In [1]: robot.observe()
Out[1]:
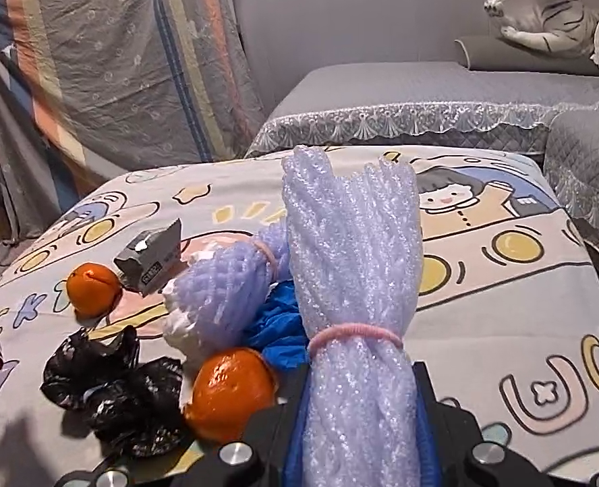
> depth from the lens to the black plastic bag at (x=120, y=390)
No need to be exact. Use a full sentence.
The camera's distance to the black plastic bag at (x=120, y=390) comes out to 23 cm.
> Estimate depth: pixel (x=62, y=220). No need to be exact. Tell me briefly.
Measured from the camera, pixel (x=62, y=220) is 60 cm away.
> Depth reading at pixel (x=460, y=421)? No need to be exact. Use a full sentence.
The estimated depth of pixel (x=460, y=421) from the camera is 9 cm.
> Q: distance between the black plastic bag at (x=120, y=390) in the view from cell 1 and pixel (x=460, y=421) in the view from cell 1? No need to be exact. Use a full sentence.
Going straight from the black plastic bag at (x=120, y=390) in the view from cell 1 to pixel (x=460, y=421) in the view from cell 1 covers 22 cm.
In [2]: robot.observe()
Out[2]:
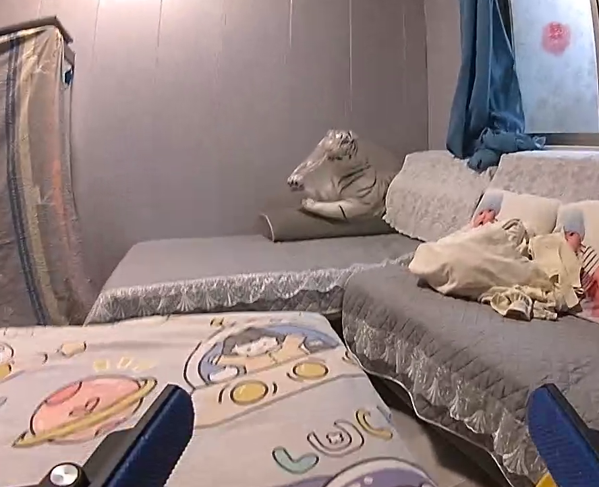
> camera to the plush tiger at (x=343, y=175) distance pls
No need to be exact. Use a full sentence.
The range from the camera to the plush tiger at (x=343, y=175) is 234 cm.
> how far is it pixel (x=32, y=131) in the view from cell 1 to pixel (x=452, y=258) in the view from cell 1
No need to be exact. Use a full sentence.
The distance of pixel (x=32, y=131) in the view from cell 1 from pixel (x=452, y=258) in the view from cell 1 is about 232 cm.
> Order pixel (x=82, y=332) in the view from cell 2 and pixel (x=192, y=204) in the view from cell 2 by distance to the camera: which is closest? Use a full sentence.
Between pixel (x=192, y=204) in the view from cell 2 and pixel (x=82, y=332) in the view from cell 2, the nearer to the camera turns out to be pixel (x=82, y=332) in the view from cell 2.
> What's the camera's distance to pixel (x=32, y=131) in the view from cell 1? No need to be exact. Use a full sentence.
The distance from the camera to pixel (x=32, y=131) in the view from cell 1 is 187 cm.
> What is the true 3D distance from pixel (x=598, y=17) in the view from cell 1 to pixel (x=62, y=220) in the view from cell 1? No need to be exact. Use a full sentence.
The straight-line distance between pixel (x=598, y=17) in the view from cell 1 and pixel (x=62, y=220) in the view from cell 1 is 230 cm.
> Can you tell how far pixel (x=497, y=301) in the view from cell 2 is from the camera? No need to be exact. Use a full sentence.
In camera coordinates, pixel (x=497, y=301) in the view from cell 2 has a depth of 103 cm.
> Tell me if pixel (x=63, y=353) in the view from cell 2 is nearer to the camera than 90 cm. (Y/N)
Y
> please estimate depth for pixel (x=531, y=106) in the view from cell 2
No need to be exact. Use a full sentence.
The distance from the camera to pixel (x=531, y=106) in the view from cell 2 is 193 cm.
